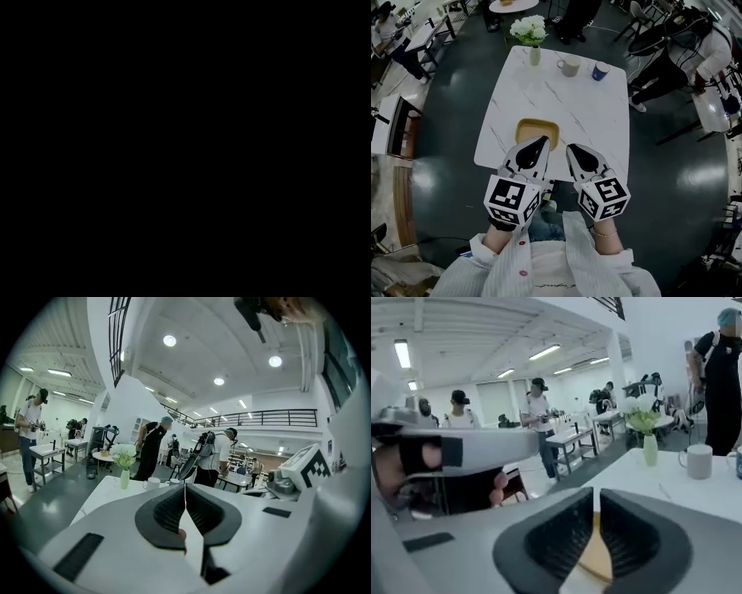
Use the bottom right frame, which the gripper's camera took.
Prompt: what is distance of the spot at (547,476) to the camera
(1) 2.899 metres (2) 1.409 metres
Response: (1)

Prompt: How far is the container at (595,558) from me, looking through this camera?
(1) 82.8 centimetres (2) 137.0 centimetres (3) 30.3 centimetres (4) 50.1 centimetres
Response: (3)

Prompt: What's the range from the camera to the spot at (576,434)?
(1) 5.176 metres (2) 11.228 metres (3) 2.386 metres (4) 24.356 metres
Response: (3)

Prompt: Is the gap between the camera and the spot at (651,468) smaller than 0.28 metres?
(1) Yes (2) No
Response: (2)

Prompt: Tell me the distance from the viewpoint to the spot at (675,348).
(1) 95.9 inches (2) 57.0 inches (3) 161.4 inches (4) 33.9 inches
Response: (1)

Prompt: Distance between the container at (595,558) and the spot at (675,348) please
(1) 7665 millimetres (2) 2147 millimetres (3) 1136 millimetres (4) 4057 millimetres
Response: (4)

